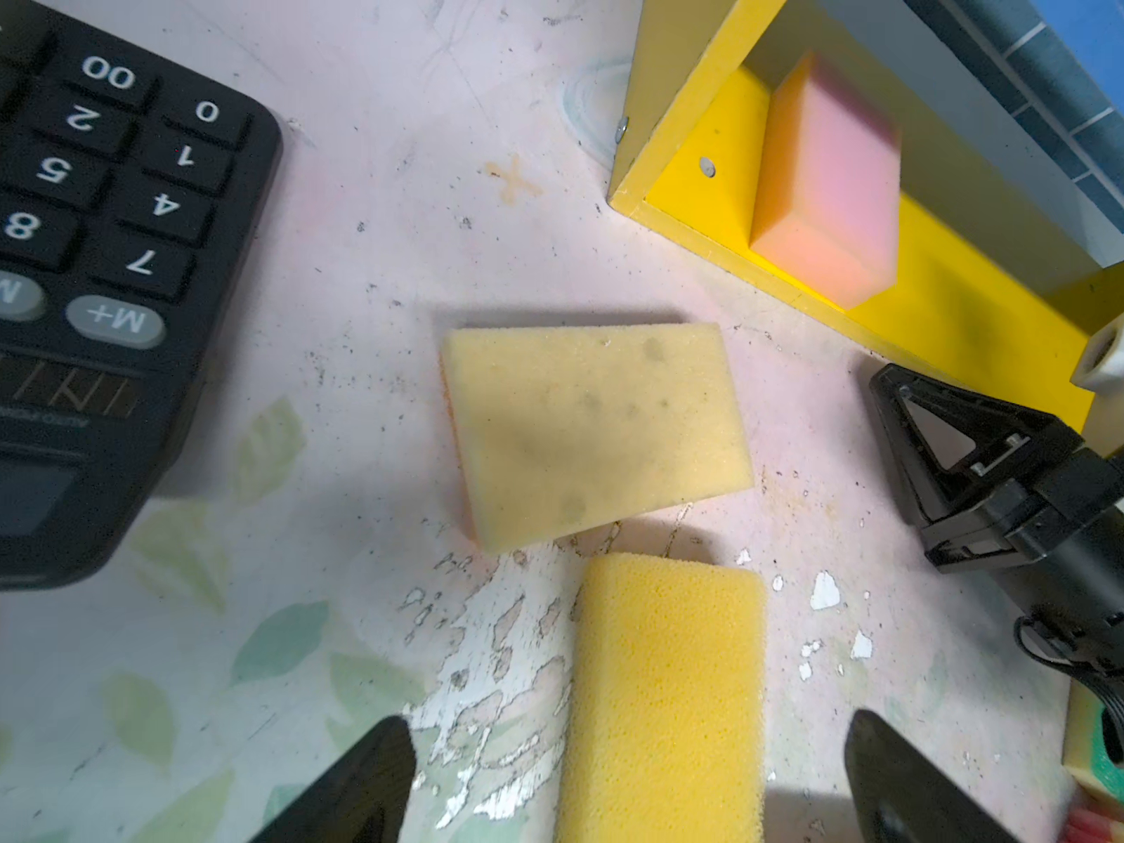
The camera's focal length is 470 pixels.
Q: If someone looks at a mirrored copy of this photo, which side, left or right, should they search for the pink sponge at (x=827, y=200)?
A: Left
Q: If a card slides sideways across the lens and the black calculator is still visible after the pink sponge at (x=827, y=200) is hidden, which side did the card come from, right or left?
A: Right
Q: If the image were flipped left-to-right, on which side of the yellow sponge at (x=663, y=765) would the black calculator be, right or left?
A: Right
Q: Which would a tape measure from the camera show a bigger reading for, the pink sponge at (x=827, y=200) or the black calculator?
A: The pink sponge
